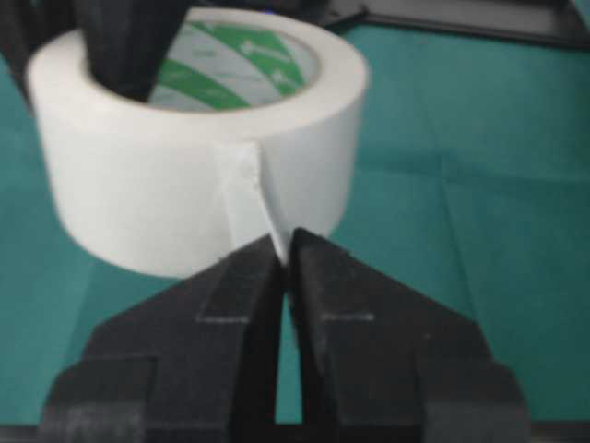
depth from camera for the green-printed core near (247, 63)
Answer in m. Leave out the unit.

0.172

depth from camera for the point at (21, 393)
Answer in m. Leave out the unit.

0.287

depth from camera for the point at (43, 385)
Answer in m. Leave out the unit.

0.290

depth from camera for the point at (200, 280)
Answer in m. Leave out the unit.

0.098

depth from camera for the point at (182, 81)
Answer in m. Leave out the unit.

0.175

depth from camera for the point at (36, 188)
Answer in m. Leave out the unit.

0.383

